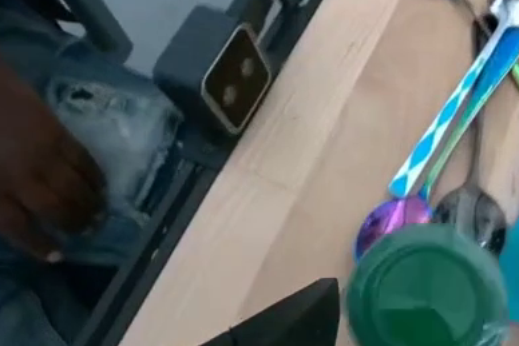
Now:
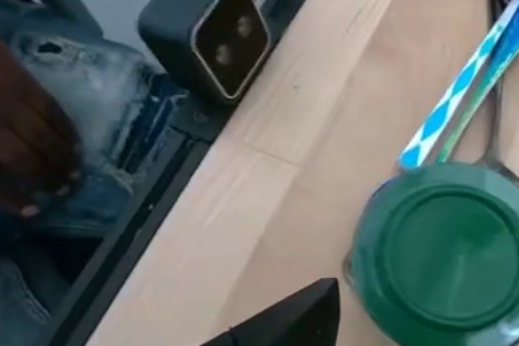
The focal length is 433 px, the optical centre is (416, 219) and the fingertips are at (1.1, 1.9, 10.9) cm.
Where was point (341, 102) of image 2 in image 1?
[337, 130]
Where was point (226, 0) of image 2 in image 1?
[231, 48]
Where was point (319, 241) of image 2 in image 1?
[317, 259]
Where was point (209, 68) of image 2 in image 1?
[218, 108]
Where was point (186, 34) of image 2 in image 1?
[198, 82]
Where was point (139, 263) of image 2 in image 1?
[156, 284]
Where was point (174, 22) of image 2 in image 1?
[187, 73]
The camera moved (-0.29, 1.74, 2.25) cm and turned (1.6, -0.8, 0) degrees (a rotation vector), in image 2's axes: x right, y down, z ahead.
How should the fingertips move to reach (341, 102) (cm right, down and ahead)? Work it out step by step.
In image 1: (337, 130)
Lens distortion: small
Without the rotation = (337, 130) rotated by (-1.6, 0.8, 0) degrees = (344, 143)
Disparity in y = 143 - 102 = 41 px
Pixels from centre = 143 - 219 = -76 px
Depth = (focal length * move down - pixels from centre * move ahead) / disparity = (433 * 1.74 - (-76) * 2.25) / 41 = (753.42 - (-171)) / 41 = 924.42 / 41 = 22.5 cm
Right of the camera = (x - centre x) * depth / focal length = (341 - 416) * 22.5 / 433 = -3.9 cm
Down from the camera = (y - centre y) * depth / focal length = (102 - 219) * 22.5 / 433 = -6.1 cm
From the fingertips = (right, down, depth) - fingertips = (-3.9, -6.1, 22.5) - (1.1, 1.9, 10.9) = (-5.0, -8.0, 11.6) cm
Between the fingers? no
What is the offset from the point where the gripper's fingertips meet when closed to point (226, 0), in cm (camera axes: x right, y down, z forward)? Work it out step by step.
In image 1: (231, 48)
Lens distortion: small
Without the rotation = (231, 48) rotated by (-1.6, 0.8, 0) degrees = (240, 63)
Disparity in y = 63 - 0 = 63 px
Pixels from centre = 63 - 219 = -156 px
Depth = (focal length * move down - pixels from centre * move ahead) / disparity = (433 * 1.74 - (-156) * 2.25) / 63 = (753.42 - (-351)) / 63 = 1104.42 / 63 = 17.5 cm
Right of the camera: about -7.8 cm
Down from the camera: about -9.0 cm
From the fingertips = (right, down, depth) - fingertips = (-7.8, -9.0, 17.5) - (1.1, 1.9, 10.9) = (-8.9, -10.9, 6.6) cm
Between the fingers? no
